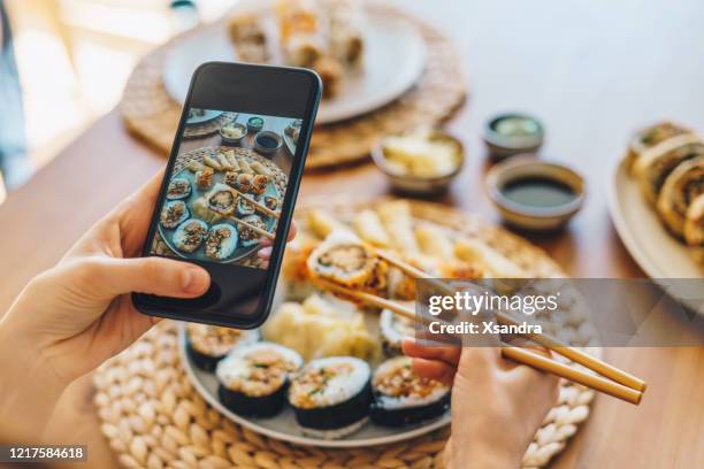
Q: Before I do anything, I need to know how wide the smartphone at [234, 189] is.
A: Somewhere near 7.7 centimeters.
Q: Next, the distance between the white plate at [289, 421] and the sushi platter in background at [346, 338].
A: ~7.1 centimeters
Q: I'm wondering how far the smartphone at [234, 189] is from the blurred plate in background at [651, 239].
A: About 32.4 centimeters apart.
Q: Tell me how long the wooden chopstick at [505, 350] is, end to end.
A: around 19.1 centimeters
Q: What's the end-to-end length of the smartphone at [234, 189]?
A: Around 15.5 centimeters long.
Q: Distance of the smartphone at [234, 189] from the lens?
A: It's about 59.4 centimeters away.
